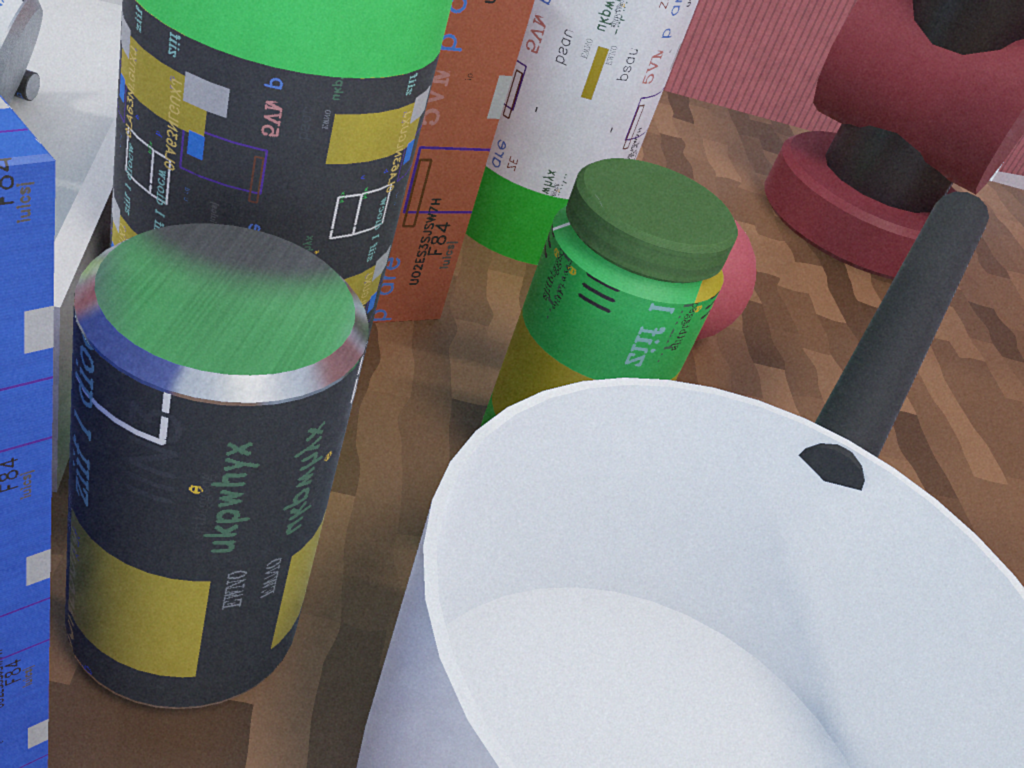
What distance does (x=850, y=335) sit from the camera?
0.564 meters

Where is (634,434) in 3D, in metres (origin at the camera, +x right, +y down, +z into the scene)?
(0.038, 0.015, 0.316)

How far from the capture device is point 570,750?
0.308 meters

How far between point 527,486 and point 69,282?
14.6 centimetres

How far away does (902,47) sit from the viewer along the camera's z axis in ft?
1.902

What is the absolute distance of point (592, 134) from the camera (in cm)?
48.3

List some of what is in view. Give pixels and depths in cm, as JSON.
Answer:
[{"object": "can", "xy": [201, 455], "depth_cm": 22.4}]

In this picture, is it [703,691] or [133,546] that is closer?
[133,546]

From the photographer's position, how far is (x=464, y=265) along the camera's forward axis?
0.507 meters

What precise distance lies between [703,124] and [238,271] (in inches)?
22.19

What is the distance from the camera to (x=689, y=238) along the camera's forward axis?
1.073 feet

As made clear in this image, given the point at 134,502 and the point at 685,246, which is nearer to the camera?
the point at 134,502

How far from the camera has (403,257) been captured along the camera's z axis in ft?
1.416

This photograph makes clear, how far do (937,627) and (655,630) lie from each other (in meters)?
0.093

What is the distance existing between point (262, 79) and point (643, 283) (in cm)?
13.5

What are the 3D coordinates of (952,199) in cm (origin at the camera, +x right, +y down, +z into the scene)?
(17.8, -7.5, 41.6)

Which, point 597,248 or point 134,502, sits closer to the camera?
point 134,502

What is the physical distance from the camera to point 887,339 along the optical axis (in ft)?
1.142
